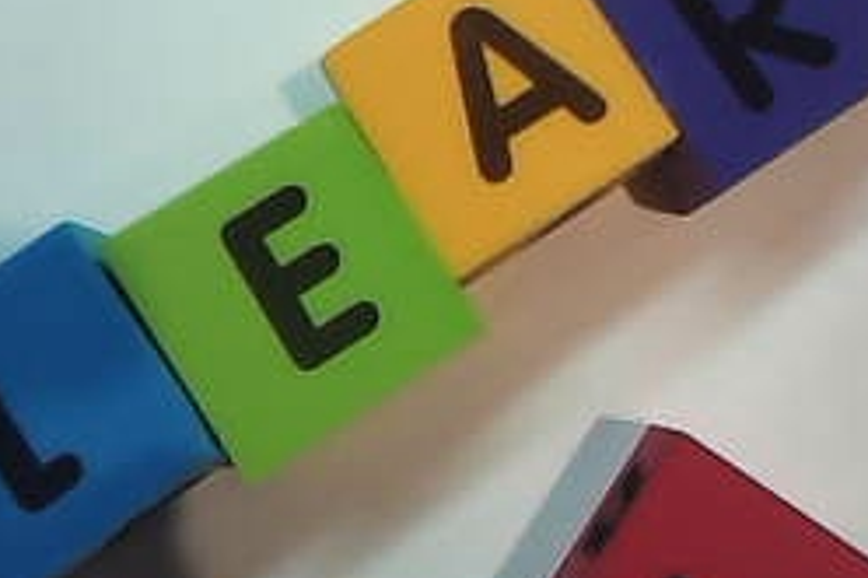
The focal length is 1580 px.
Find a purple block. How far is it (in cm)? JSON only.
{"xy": [750, 1], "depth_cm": 30.2}
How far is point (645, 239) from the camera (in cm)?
34.3
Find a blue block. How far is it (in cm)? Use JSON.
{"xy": [19, 422], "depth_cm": 27.5}
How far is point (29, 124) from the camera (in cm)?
33.3
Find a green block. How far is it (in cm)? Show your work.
Position in the image: (292, 289)
Endpoints: (171, 368), (410, 214)
Apparent span = √((410 - 171)² + (368 - 214)²) = 284 px
Physical span ≈ 4.9 cm
Depth = focal length × physical span / apparent span = 1580 × 4.9 / 284 = 27.3 cm
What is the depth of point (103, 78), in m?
0.34
